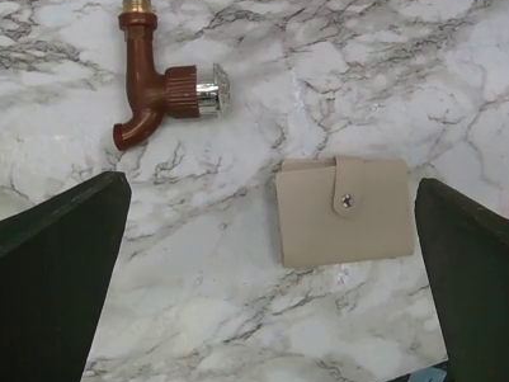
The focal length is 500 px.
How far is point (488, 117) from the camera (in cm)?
43.0
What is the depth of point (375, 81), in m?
0.409
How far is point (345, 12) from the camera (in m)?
0.408
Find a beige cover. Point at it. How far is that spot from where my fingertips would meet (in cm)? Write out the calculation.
Where the fingertips would meet: at (266, 192), depth ≈ 14.9 cm
Beige cover: at (344, 206), depth ≈ 37.3 cm
Ahead = object depth − fingertip depth = 37.3 − 14.9 = 22.4 cm
Right of the fingertips ≈ 4.9 cm
Down from the fingertips ≈ 3.9 cm
Straight-line distance = √(ahead² + right² + down²) = √(22.4² + 4.9² + 3.9²) = 23.3 cm
